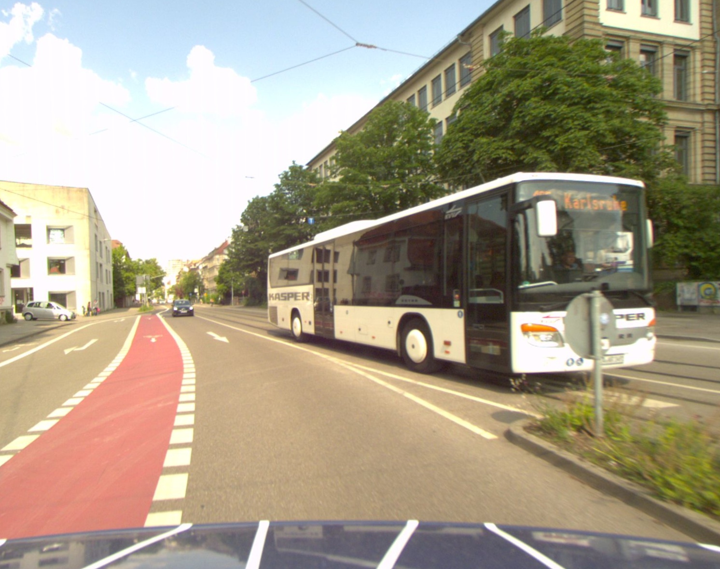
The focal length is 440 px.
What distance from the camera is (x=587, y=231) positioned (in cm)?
711

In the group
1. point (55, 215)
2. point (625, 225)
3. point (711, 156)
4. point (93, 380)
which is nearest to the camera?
point (625, 225)

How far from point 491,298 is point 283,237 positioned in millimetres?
35180

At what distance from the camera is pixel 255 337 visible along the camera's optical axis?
657 inches

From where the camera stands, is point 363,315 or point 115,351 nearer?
point 363,315

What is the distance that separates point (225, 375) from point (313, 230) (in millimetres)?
34565

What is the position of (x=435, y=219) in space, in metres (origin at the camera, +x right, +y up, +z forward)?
(1.15, 1.08, 7.92)

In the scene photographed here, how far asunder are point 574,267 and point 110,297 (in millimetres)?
67168

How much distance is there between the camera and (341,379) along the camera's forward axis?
28.1ft

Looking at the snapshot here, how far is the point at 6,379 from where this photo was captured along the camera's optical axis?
8.83 meters

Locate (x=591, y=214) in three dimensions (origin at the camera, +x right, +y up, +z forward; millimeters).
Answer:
(3103, 972, 7123)

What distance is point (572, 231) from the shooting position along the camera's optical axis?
23.0 ft

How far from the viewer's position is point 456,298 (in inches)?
291

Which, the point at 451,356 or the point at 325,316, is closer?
the point at 451,356

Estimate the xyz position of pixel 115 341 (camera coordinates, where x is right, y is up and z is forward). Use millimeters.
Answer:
(-10057, -2352, 16218)

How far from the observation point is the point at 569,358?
13.9ft

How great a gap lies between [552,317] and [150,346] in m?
13.0

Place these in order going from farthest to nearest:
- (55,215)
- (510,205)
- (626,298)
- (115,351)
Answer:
(55,215) → (115,351) → (626,298) → (510,205)

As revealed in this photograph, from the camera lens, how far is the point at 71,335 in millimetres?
19967

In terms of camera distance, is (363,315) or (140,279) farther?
(140,279)

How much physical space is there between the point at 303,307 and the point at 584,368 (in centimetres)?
970

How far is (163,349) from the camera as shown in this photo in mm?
13852

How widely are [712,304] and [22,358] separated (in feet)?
94.1
